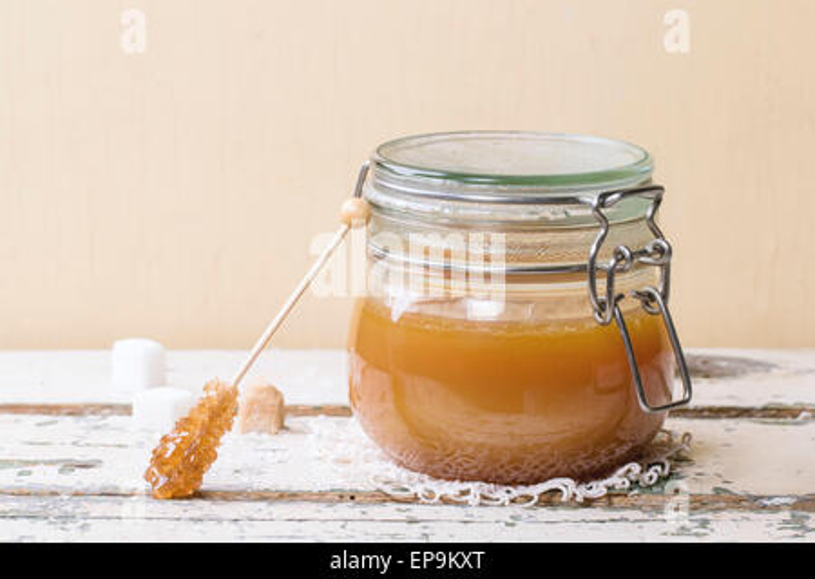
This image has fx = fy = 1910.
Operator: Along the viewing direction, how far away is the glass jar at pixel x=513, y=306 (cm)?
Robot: Approx. 55.9 centimeters.
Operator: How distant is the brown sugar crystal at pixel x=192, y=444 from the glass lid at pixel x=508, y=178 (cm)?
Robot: Approx. 12.4 centimeters.
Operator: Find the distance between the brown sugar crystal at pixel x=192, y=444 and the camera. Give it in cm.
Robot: Approx. 57.2 centimeters.
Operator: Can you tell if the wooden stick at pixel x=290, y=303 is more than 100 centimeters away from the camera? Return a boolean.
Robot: False
